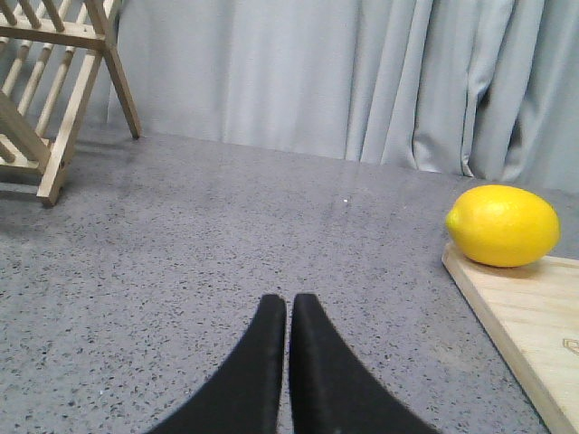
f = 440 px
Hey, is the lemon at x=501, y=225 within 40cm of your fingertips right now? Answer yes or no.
yes
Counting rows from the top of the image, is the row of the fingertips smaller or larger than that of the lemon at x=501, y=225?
larger
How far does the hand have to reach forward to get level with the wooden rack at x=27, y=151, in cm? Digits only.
26.8
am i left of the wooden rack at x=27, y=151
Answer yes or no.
no
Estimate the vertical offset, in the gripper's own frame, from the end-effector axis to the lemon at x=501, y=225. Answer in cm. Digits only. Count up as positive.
-6.3
